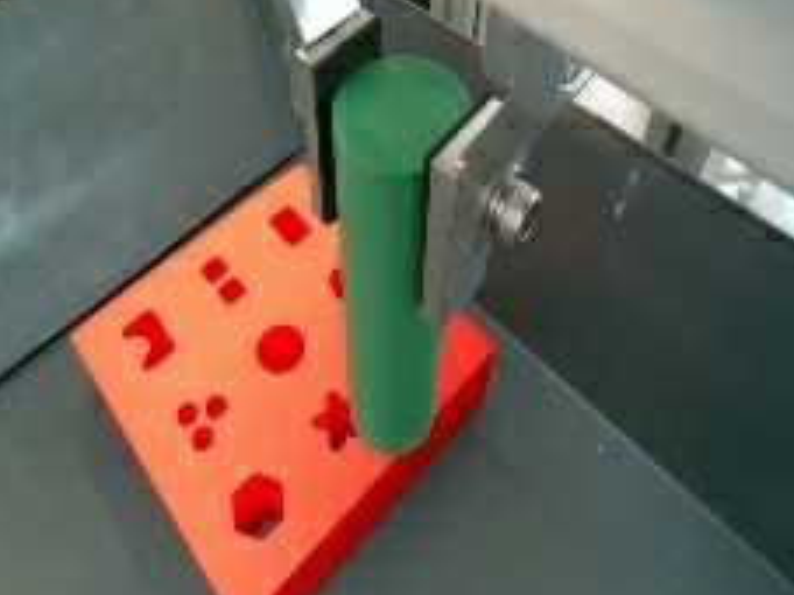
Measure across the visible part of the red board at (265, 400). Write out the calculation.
Real size ≈ 23.4 cm
Edge pixels: (137, 283), (384, 510)
Size in the image = sqrt((384 - 137)^2 + (510 - 283)^2) = 335 px
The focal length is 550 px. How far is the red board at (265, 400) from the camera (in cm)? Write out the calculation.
Depth = focal length * real size / size in the image = 550 * 23.4 / 335 = 38.4 cm
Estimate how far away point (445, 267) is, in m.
0.119
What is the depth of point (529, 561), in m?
0.369
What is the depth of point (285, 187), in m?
0.482
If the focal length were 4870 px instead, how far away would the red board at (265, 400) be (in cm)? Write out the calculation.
Depth = focal length * real size / size in the image = 4870 * 23.4 / 335 = 340.2 cm
